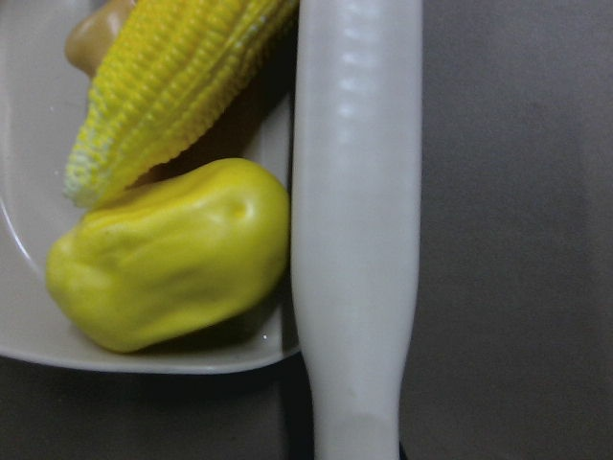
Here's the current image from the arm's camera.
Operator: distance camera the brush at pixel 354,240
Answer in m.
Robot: 0.124 m
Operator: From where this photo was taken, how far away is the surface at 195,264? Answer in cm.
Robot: 14.3 cm
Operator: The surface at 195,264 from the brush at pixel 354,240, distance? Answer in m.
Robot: 0.054 m
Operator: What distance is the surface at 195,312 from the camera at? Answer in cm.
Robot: 15.5 cm
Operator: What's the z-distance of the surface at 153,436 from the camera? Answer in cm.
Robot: 22.1 cm
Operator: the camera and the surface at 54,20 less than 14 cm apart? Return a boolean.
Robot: False
